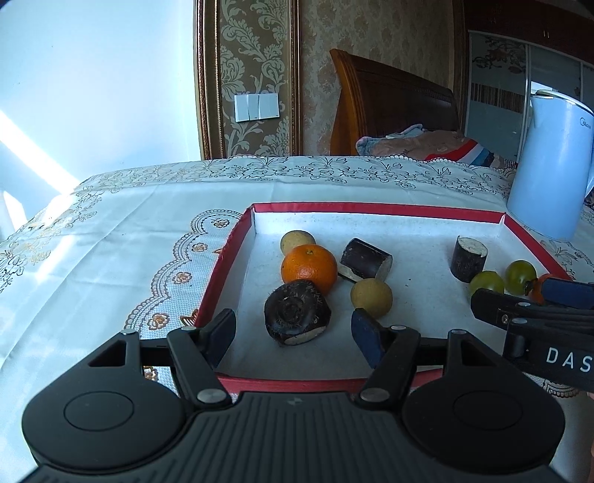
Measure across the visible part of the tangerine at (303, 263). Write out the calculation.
Actual size ≈ 4.1 cm
Edge pixels: (284, 258), (337, 274)
Apparent size = √((337 − 284)² + (274 − 258)²) = 55 px
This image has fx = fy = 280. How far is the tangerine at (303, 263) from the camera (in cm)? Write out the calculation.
Depth = focal length × actual size / apparent size = 280 × 4.1 / 55 = 20.9 cm
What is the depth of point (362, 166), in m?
0.52
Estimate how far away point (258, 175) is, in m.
0.47
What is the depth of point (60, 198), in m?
0.44
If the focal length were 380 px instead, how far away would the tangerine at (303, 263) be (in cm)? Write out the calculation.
Depth = focal length × actual size / apparent size = 380 × 4.1 / 55 = 28.3 cm
